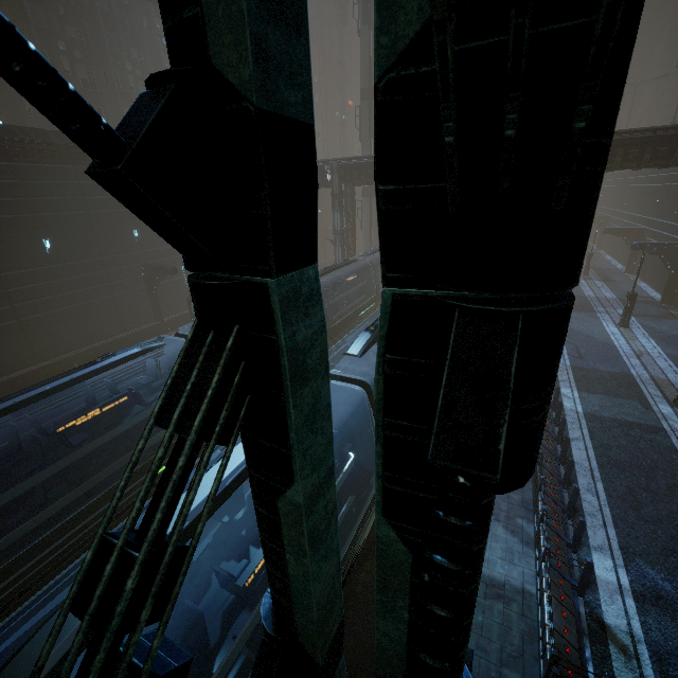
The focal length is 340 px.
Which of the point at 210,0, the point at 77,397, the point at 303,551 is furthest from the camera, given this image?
the point at 77,397

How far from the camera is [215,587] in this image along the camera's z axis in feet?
19.3

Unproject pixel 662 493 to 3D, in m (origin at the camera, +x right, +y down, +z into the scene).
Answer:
(10.52, 5.01, 11.02)

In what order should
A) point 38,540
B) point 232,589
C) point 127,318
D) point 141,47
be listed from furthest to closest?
point 141,47
point 127,318
point 38,540
point 232,589

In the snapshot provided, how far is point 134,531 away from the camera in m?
1.29

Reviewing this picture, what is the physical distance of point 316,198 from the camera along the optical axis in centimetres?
136

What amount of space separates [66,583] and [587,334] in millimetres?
28677

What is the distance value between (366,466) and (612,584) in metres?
6.77

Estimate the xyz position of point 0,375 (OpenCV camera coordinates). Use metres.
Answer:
(-20.94, 2.26, 20.97)

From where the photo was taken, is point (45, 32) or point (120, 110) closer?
point (45, 32)

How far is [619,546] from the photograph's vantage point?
9.47 meters

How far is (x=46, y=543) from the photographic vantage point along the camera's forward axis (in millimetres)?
8250

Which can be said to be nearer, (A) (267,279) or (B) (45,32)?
(A) (267,279)

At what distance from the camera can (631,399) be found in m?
15.8

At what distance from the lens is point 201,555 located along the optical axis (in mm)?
6250

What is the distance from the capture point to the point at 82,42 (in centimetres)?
3147

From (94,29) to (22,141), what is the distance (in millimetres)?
19932

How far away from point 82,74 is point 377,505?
4638 centimetres

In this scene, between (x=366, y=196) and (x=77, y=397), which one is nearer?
(x=77, y=397)

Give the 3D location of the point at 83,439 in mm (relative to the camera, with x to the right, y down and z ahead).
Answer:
(-6945, 2718, 9203)

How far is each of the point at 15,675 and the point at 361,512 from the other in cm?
627

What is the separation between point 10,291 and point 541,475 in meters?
28.9

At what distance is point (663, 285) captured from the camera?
99.4 feet
